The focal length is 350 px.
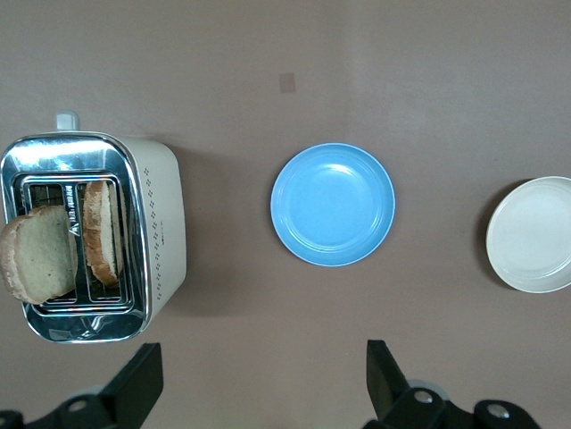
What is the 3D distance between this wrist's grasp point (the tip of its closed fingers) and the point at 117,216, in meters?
0.291

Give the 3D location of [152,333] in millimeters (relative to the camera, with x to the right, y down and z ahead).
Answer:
(-239, 202, 603)

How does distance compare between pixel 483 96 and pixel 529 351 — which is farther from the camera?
pixel 529 351

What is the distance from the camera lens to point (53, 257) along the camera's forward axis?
0.388 metres

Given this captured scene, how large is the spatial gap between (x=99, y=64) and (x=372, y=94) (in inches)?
16.80

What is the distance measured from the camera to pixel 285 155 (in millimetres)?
558

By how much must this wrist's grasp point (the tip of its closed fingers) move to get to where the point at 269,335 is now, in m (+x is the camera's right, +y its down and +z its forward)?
(-0.022, 0.145, 0.446)

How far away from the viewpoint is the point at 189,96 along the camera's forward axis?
0.539 metres

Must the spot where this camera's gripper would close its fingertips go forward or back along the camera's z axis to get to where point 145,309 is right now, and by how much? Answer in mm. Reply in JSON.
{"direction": "forward", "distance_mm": 248}

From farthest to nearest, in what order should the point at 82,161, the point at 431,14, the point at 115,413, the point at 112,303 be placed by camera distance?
the point at 431,14 > the point at 112,303 > the point at 82,161 > the point at 115,413

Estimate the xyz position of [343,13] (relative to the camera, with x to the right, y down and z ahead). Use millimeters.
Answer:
(83, -312, 524)

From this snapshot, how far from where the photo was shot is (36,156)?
1.221 ft

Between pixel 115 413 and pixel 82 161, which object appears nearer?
pixel 115 413

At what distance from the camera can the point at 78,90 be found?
0.534m

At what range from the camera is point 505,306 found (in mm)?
610

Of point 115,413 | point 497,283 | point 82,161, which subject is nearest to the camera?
point 115,413

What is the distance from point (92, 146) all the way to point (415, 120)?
461mm

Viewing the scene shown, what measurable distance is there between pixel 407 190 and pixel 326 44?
0.265 metres

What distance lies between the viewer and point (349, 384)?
63.0 cm

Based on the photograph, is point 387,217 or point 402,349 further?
point 402,349

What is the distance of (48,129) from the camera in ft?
1.780

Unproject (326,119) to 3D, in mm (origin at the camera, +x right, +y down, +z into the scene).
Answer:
(61, -158, 550)

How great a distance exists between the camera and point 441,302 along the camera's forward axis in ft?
1.990

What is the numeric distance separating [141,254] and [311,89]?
1.148 feet

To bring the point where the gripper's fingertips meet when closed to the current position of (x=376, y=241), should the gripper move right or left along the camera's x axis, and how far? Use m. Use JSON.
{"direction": "right", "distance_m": 0.155}

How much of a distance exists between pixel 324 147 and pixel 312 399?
1.483 ft

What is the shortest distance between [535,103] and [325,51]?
351 mm
